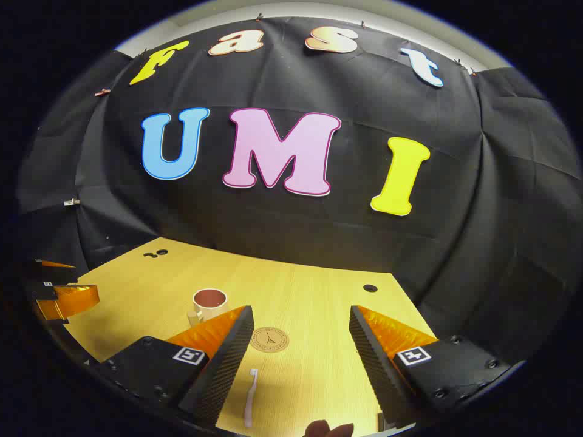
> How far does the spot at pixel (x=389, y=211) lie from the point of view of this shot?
About 25.2 in
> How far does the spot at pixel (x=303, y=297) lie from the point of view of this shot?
About 20.7 in
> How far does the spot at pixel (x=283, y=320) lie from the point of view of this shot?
About 16.3 in
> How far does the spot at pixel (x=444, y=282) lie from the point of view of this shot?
About 23.9 in
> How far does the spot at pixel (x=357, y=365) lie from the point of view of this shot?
About 10.5 in
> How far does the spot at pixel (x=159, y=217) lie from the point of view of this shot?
About 28.8 in
